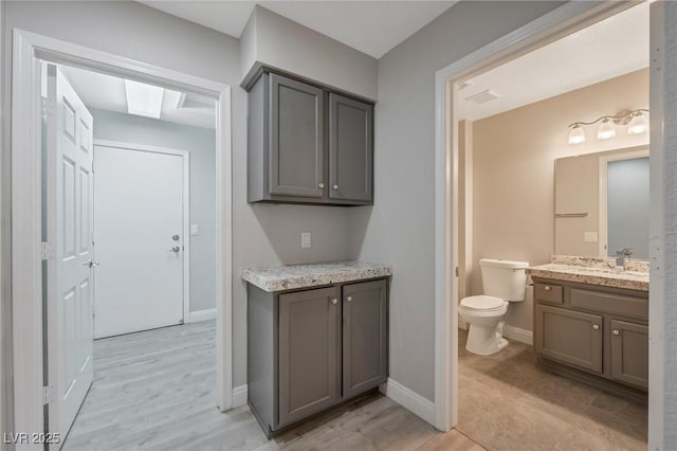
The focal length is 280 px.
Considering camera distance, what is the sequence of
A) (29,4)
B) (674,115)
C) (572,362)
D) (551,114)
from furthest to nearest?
(551,114) → (572,362) → (29,4) → (674,115)

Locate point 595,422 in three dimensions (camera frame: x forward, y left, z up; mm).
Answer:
(1770, -1603, -1233)

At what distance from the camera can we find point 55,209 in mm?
1528

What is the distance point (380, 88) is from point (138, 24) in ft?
5.24

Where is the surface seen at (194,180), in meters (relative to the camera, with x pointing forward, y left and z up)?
(3.62, 1.85, 0.57)

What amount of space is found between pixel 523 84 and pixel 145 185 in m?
4.10

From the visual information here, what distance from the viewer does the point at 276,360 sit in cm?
158

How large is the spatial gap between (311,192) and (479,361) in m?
2.20

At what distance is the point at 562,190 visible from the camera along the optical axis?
2.72 m

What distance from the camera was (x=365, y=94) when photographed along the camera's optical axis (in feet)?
7.00

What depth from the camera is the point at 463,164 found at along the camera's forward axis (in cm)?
339

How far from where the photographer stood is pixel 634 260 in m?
2.29

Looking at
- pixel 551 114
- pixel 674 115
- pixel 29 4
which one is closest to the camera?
pixel 674 115

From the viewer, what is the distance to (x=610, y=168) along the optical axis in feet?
8.17

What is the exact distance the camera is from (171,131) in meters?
3.48

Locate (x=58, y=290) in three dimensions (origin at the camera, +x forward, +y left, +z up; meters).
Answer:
(1.55, 1.53, -0.36)

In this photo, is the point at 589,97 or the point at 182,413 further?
the point at 589,97

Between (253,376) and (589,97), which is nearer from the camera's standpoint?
(253,376)

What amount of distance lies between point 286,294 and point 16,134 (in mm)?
1523

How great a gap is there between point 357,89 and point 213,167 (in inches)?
97.2

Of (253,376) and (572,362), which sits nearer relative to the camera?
(253,376)

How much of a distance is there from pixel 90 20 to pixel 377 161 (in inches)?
74.3

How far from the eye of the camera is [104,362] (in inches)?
99.8
